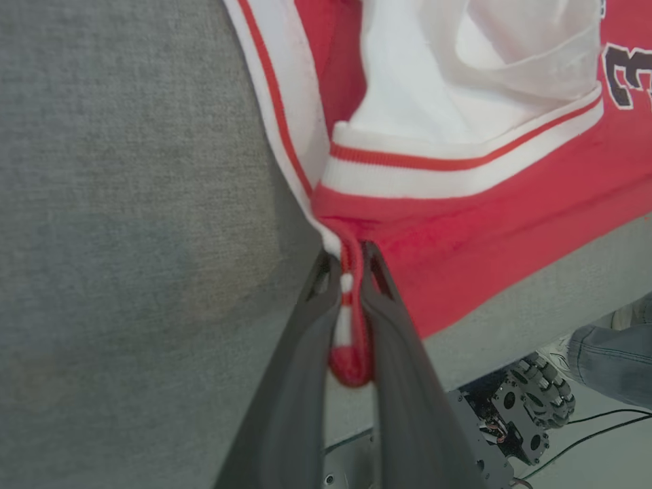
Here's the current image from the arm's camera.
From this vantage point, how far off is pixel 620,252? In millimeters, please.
About 225 mm.

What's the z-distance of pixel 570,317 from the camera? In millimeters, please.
About 216 mm.

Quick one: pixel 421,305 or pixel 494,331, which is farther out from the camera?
Pixel 494,331.

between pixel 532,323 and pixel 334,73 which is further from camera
Pixel 532,323.

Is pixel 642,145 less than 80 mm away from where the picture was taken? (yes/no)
No.

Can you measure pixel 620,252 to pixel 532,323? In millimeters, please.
About 100 mm.

